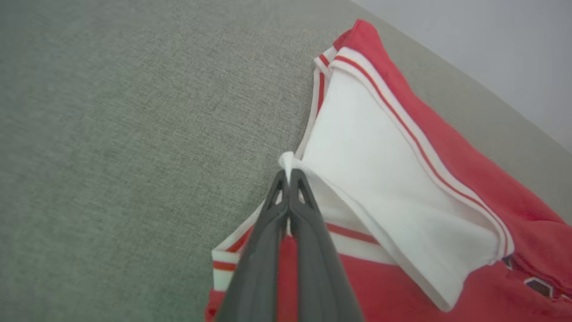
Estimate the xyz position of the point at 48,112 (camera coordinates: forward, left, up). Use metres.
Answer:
(0.098, 0.116, 0.028)

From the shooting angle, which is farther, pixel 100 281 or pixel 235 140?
pixel 235 140

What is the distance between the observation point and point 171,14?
146 millimetres

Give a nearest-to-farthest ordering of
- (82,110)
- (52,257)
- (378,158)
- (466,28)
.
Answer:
(52,257) → (82,110) → (378,158) → (466,28)

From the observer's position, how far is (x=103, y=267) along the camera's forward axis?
8.6 centimetres

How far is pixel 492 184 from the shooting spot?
16.9 centimetres

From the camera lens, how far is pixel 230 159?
11.9 cm

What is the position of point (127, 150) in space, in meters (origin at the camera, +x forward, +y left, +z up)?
(0.104, 0.078, 0.010)

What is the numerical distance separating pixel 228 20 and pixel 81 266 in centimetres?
17.7

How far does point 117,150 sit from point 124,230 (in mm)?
39

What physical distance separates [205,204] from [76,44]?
0.120 meters

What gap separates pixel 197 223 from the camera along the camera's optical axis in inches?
4.06

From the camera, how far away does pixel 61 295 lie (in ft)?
0.261

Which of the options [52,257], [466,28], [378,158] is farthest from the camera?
[466,28]

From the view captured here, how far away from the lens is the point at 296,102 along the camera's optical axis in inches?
5.86

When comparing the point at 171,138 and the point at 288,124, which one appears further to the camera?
the point at 288,124

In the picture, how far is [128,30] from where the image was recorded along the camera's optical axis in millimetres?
130

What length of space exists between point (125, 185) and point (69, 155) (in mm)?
29

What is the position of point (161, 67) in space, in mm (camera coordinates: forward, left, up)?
(126, 75, 62)

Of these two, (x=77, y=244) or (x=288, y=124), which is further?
(x=288, y=124)

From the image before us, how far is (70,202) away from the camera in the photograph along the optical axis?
89mm

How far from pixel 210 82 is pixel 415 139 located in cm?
15.1

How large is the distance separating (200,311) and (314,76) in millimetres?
164
